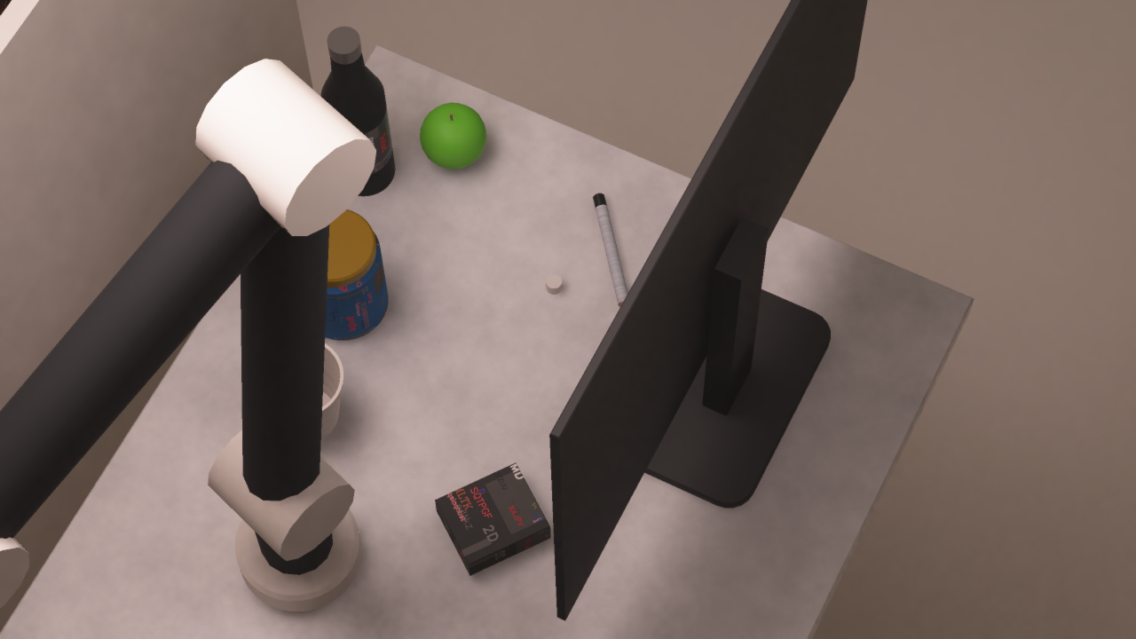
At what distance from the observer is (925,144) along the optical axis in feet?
10.85

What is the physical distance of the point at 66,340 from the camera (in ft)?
5.72

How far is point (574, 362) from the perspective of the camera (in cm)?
234.3

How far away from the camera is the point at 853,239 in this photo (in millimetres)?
3242

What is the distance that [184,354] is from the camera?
2351mm

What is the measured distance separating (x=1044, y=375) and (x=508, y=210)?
1.00 metres

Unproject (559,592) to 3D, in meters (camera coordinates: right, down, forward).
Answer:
(-0.007, 0.227, 2.057)

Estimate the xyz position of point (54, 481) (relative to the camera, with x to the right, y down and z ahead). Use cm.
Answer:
(-36.7, 11.6, 176.5)

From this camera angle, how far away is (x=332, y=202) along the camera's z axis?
1.72 m

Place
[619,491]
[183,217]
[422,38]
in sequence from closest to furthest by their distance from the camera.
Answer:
[183,217] < [619,491] < [422,38]

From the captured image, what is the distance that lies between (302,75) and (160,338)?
0.95 meters

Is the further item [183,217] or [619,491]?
[619,491]

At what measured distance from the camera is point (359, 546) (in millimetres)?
2235

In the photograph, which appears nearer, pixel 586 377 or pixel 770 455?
pixel 586 377

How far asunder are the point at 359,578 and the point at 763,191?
1.670 feet

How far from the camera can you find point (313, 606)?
2222mm

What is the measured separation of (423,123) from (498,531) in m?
0.43
